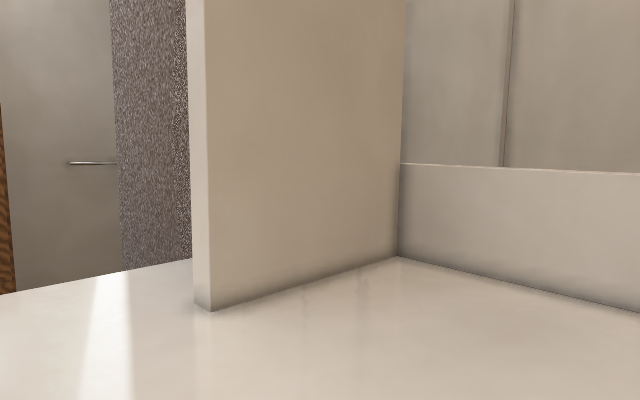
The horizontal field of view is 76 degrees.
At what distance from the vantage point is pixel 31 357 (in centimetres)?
44.7

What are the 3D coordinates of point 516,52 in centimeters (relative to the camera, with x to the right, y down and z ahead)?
(61.1, -45.9, 126.9)

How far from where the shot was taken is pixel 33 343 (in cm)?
47.8

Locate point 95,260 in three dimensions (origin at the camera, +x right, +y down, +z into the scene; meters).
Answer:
(-1.383, 0.373, 2.515)

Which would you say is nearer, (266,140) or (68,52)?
(266,140)

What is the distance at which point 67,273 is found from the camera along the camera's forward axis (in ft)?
7.92

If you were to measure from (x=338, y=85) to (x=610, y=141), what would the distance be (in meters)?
0.87

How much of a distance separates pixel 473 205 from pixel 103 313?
63.1cm

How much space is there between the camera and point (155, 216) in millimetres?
1073

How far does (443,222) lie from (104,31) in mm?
2456

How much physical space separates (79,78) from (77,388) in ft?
8.02

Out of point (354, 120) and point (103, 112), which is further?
point (103, 112)

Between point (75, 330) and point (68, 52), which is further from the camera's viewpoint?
point (68, 52)

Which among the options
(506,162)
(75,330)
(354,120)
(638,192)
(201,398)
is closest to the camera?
(201,398)

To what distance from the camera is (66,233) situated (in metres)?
2.39

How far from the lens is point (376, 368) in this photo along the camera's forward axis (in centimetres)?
43.4

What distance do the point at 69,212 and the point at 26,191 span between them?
24.1 cm

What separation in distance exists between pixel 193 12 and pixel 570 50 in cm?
109.7

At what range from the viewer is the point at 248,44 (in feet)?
1.88

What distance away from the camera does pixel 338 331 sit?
0.52 metres

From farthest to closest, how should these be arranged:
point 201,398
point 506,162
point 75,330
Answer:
1. point 506,162
2. point 75,330
3. point 201,398

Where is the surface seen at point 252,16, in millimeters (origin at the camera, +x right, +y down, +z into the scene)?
(-95, -257, 572)

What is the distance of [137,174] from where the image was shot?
3.732 ft
